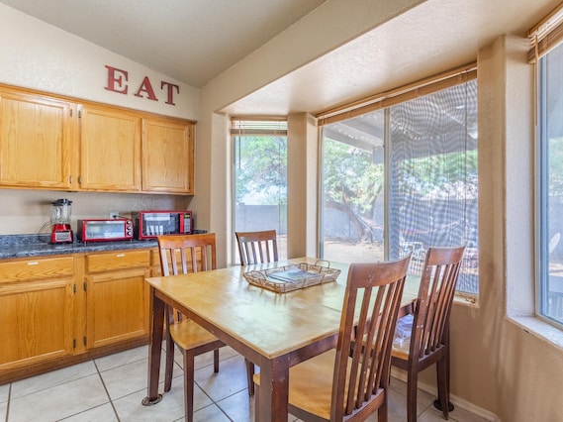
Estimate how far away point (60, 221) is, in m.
2.656
